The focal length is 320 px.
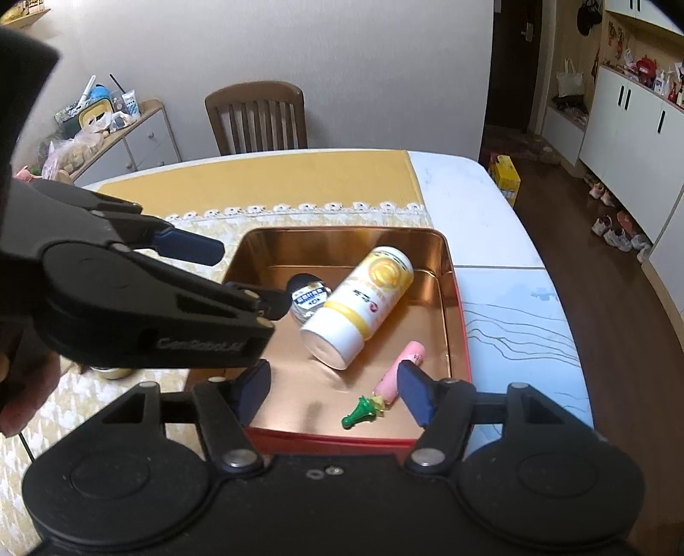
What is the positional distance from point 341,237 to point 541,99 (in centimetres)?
292.9

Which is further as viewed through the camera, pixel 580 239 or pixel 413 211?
pixel 580 239

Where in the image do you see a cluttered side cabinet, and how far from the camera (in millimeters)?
(107,124), 808 millimeters

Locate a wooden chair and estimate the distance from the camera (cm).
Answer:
[257, 116], 102.1 cm

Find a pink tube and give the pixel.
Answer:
(390,381)

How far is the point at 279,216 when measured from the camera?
1.285ft

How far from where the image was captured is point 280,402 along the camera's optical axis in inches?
9.20

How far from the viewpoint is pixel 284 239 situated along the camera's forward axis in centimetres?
28.8

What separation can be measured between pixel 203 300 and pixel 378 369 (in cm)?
17.0

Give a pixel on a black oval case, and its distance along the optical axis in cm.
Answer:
(306, 295), 27.3 cm

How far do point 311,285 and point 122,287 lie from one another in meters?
0.209

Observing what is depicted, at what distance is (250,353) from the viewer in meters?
0.123

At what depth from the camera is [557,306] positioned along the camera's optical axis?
27.3 cm

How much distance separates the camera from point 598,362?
3.058 feet

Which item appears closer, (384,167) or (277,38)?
(384,167)

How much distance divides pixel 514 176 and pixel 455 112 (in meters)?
0.458

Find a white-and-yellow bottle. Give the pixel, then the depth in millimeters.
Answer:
(359, 304), 228 millimeters

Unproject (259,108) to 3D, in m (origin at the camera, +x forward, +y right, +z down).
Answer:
(0.997, -0.277, -0.668)

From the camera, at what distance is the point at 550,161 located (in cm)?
195.1

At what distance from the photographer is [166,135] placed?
1047 mm

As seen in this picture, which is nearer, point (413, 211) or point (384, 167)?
point (413, 211)

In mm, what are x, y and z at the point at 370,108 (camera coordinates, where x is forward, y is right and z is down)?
(1031, 129, -676)
